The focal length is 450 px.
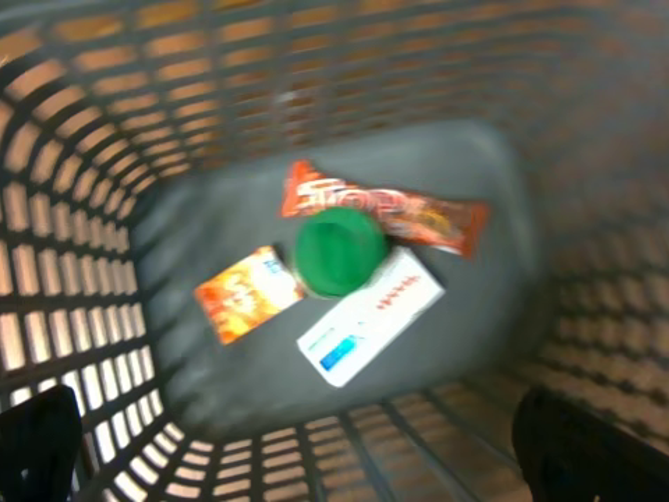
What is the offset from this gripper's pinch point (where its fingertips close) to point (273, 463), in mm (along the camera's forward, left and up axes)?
(222, 34, -117)

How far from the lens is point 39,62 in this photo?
0.196 meters

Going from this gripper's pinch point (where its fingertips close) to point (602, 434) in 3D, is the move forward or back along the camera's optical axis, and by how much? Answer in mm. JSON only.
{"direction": "back", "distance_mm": 21}

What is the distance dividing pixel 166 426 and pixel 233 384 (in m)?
0.063

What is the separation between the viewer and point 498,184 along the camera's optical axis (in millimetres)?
436

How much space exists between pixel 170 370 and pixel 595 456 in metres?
0.359

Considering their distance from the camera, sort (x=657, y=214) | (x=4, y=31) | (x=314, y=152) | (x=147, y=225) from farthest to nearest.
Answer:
(x=314, y=152) → (x=147, y=225) → (x=657, y=214) → (x=4, y=31)

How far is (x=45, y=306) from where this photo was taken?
22.8 cm

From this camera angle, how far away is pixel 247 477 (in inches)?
11.85

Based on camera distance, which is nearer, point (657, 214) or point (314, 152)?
point (657, 214)

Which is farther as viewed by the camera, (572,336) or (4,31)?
(572,336)

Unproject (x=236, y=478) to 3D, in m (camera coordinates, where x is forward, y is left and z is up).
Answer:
(0.300, 0.067, -0.154)

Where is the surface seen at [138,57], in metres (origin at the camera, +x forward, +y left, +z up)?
(0.220, 0.099, 0.097)

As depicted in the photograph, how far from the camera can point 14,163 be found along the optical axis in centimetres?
21.9

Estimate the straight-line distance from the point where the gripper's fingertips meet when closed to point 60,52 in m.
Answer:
0.201

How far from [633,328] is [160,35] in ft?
1.193

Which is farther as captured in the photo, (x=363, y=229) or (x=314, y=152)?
(x=314, y=152)

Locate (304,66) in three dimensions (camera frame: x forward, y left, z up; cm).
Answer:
(27.3, 1.9, 11.2)

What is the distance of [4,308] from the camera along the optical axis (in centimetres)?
19.6

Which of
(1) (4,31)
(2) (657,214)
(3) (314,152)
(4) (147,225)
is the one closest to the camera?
(1) (4,31)

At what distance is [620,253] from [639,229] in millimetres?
24

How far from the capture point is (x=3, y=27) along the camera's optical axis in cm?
17.1

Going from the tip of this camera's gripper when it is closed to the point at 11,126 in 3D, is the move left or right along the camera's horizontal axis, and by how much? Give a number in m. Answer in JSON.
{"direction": "left", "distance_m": 0.151}

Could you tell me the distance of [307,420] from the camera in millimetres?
381

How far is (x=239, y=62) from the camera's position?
0.818 feet

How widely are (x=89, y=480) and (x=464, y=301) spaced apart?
0.319 m
